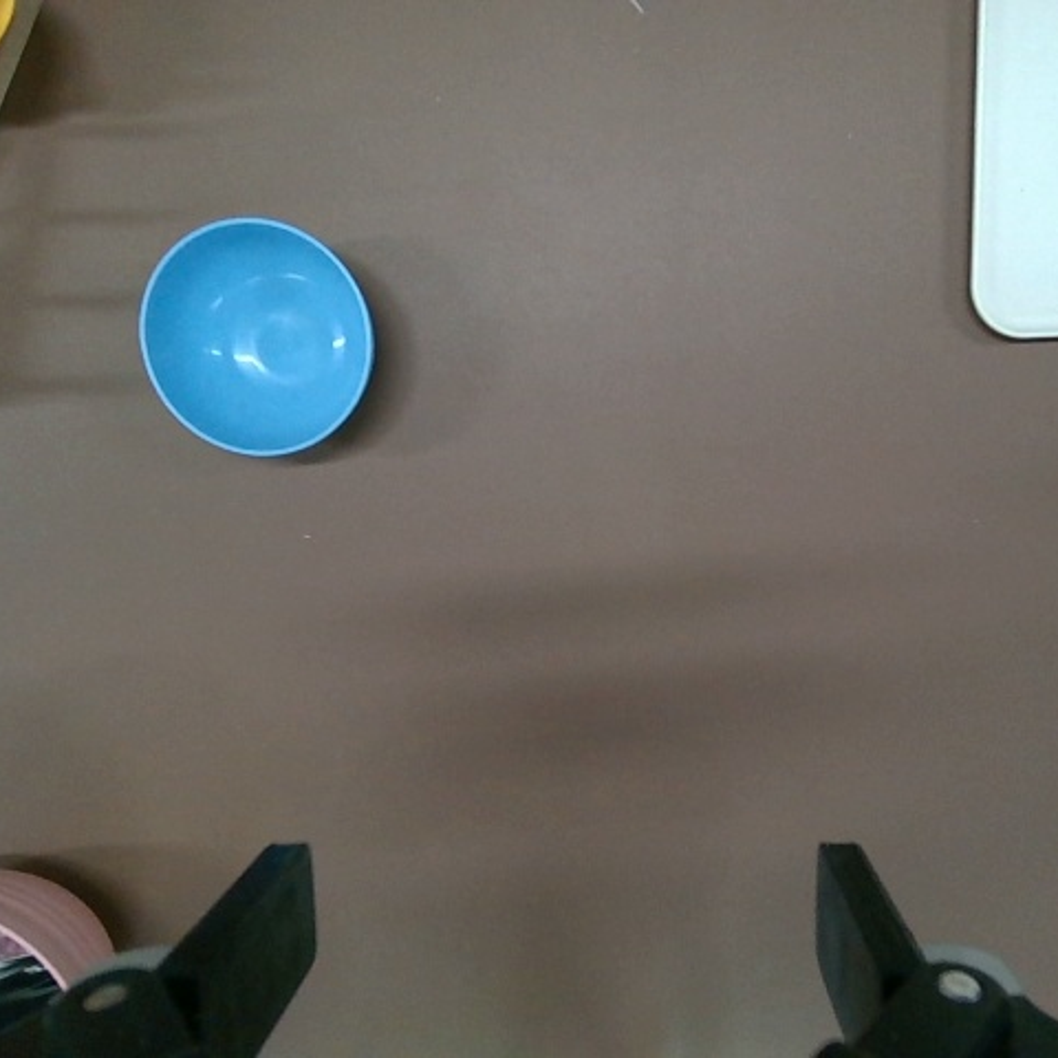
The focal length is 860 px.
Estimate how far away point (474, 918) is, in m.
0.610
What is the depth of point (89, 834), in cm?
60.1
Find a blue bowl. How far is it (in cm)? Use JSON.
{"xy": [254, 320], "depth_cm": 52.8}
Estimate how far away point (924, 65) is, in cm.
51.3
